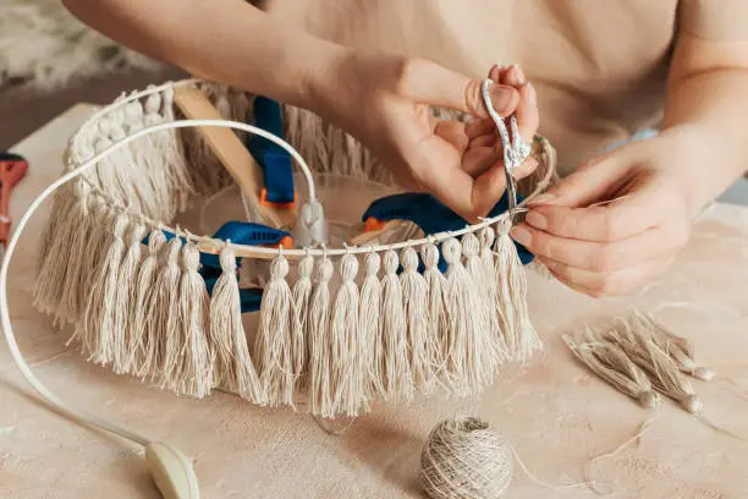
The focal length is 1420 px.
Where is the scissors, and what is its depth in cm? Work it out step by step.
Location: (510, 148)
Opposite edges: (490, 80), (513, 223)
Apparent size = √((513 − 490)² + (223 − 80)²) = 145 px
True size ≈ 9.4 cm
Distance = focal length × true size / apparent size = 1420 × 9.4 / 145 = 92.1 cm
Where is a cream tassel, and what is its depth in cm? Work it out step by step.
Location: (346, 343)
Opposite edges: (346, 255), (346, 415)
Apparent size = 415 − 255 = 160 px
True size ≈ 9.8 cm
Distance = focal length × true size / apparent size = 1420 × 9.8 / 160 = 87.0 cm
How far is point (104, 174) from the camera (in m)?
1.01
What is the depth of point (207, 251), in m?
0.86
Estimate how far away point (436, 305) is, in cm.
87.9
